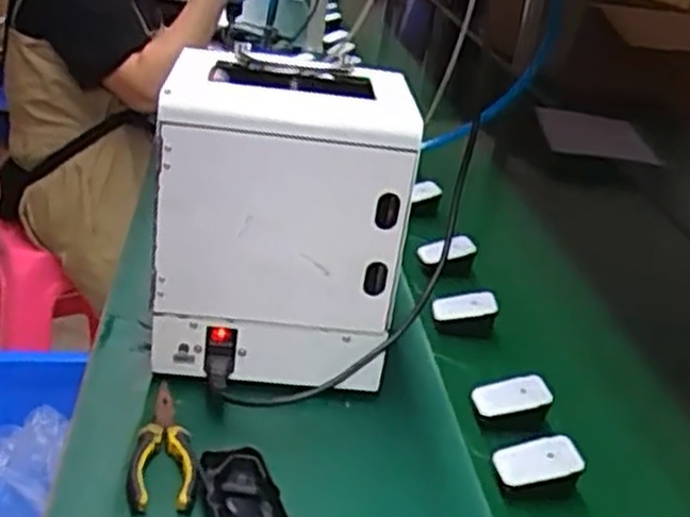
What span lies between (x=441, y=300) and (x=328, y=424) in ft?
0.827

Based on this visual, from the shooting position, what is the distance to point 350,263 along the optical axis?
73.0cm

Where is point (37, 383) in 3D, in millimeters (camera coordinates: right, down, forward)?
(-364, 148, 995)

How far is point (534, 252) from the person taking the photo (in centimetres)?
184.0

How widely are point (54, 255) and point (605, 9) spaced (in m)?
1.231

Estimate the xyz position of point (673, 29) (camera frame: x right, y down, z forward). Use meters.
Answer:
(0.655, -0.458, 1.694)

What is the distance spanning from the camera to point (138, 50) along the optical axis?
1.336 meters

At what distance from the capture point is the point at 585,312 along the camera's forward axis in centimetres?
178.6

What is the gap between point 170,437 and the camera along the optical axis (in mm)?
693

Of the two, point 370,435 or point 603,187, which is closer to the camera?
point 370,435

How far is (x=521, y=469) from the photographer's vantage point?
0.714 meters

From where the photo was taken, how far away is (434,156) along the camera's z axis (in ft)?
3.965

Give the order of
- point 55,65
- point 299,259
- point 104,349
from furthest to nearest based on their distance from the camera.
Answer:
point 55,65
point 104,349
point 299,259

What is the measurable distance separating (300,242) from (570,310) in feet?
3.979

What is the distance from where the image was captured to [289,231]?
0.717 metres

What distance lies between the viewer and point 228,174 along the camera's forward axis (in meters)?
0.690

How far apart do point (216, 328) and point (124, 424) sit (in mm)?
115

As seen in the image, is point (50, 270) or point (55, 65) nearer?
point (55, 65)

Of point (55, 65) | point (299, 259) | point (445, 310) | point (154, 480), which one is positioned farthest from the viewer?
point (55, 65)

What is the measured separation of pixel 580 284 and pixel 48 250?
3.521 feet

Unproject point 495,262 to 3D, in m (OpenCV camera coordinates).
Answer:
(0.339, 0.008, 1.905)

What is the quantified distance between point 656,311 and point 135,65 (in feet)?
3.565

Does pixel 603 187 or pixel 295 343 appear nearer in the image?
pixel 295 343
